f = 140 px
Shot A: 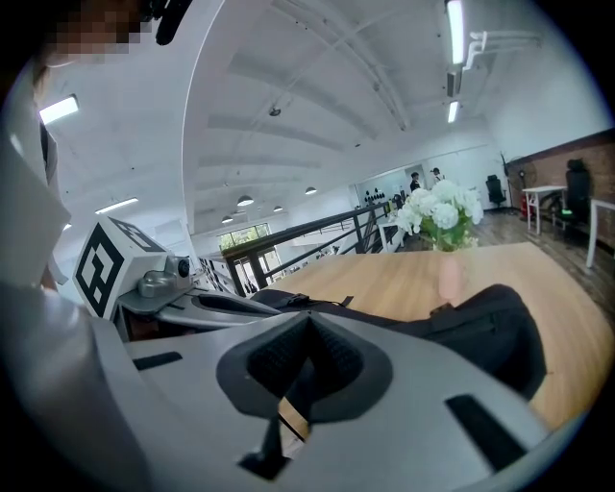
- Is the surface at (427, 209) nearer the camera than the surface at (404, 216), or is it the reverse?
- The surface at (427, 209)
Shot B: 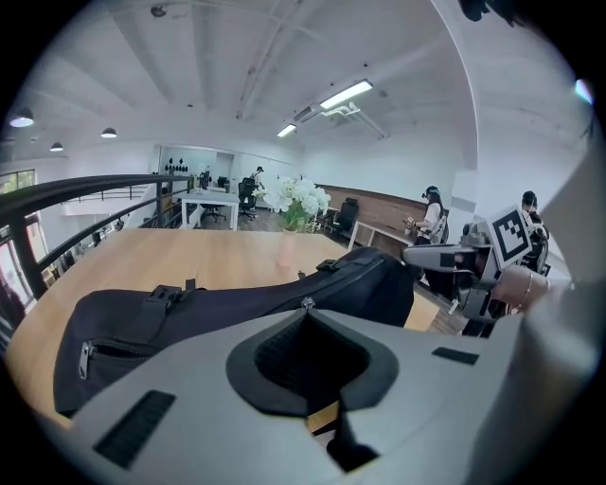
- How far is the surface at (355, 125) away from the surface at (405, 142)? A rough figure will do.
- 145 centimetres
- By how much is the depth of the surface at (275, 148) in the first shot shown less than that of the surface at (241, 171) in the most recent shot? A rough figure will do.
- 81 centimetres
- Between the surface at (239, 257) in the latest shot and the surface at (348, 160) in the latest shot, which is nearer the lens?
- The surface at (239, 257) in the latest shot
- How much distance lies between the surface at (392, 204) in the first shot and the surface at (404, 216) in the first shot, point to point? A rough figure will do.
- 335 centimetres
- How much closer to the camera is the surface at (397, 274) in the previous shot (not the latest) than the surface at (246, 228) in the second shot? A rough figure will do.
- 261 centimetres
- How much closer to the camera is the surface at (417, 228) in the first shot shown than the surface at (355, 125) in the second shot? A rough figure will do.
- 275 centimetres
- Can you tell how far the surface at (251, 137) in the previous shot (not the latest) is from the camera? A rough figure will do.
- 309 centimetres
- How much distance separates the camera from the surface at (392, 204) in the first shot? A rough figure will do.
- 303 centimetres
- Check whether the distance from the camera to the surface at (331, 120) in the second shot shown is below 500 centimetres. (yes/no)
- Yes
